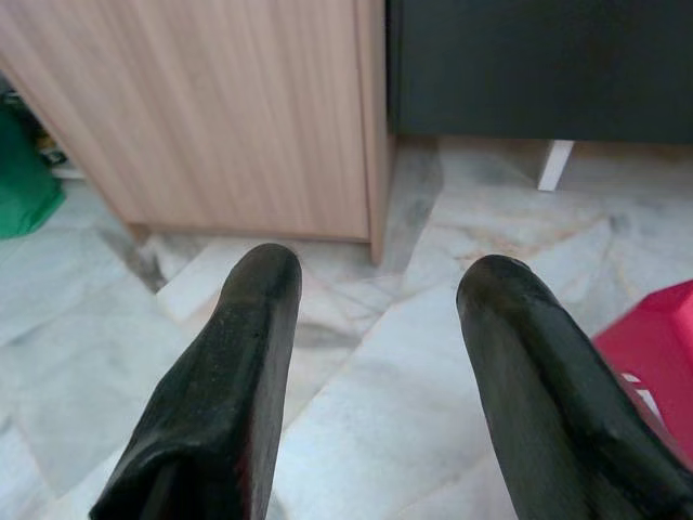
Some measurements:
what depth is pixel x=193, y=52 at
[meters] around 0.610 m
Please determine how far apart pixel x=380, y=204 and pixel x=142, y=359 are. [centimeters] around 56.0 cm
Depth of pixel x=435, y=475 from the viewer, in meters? around 0.699 m
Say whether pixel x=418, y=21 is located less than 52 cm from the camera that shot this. nope
